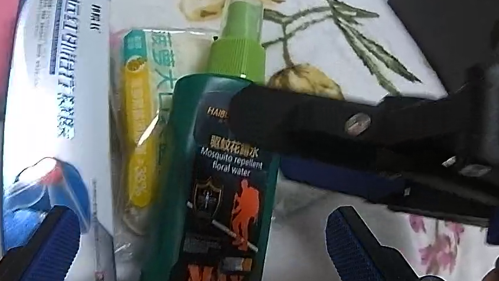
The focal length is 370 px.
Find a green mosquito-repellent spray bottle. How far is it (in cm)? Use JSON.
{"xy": [211, 218], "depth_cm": 13.1}
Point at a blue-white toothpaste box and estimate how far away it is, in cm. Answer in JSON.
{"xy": [56, 144], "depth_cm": 12.3}
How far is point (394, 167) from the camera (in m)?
0.08
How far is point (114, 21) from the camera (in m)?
0.21
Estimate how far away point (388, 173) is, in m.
0.08
